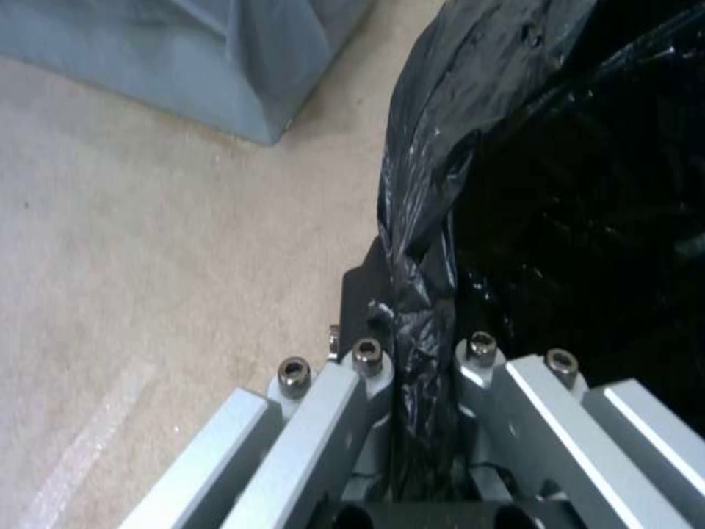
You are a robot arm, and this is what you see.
In this image, the depth of the spot at (x=39, y=497) is roughly 17.2 inches.
Weighing the spot at (x=239, y=328) against the spot at (x=366, y=157) for camera distance, the nearer is the spot at (x=239, y=328).
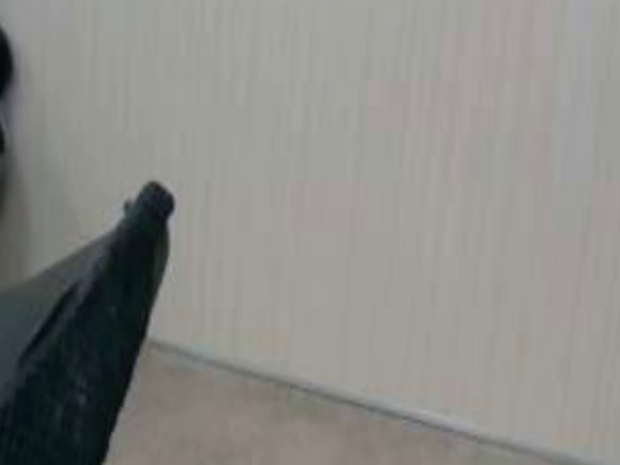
In this image, the depth of the spot at (x=152, y=442) is roughly 42.7 inches.
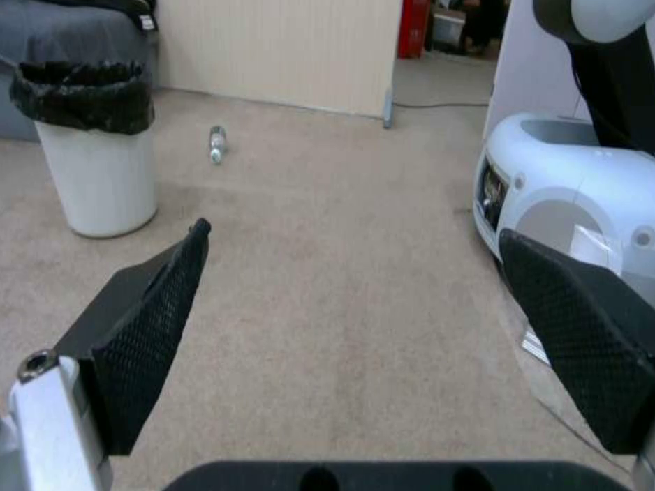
In this image, the depth of the spot at (x=158, y=229) is roughly 32.2 inches.
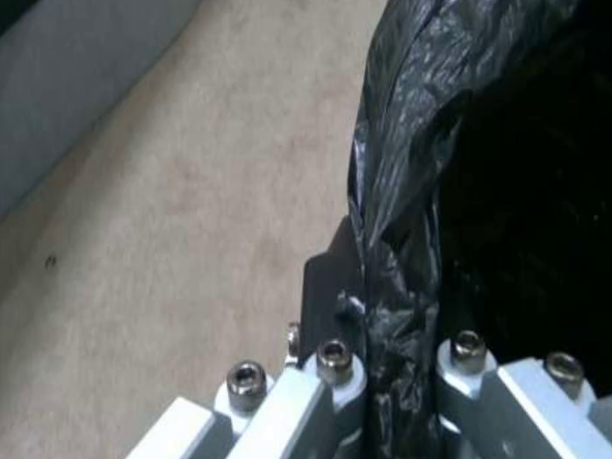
In this image, the depth of the spot at (x=54, y=110) is roughly 25.7 inches.
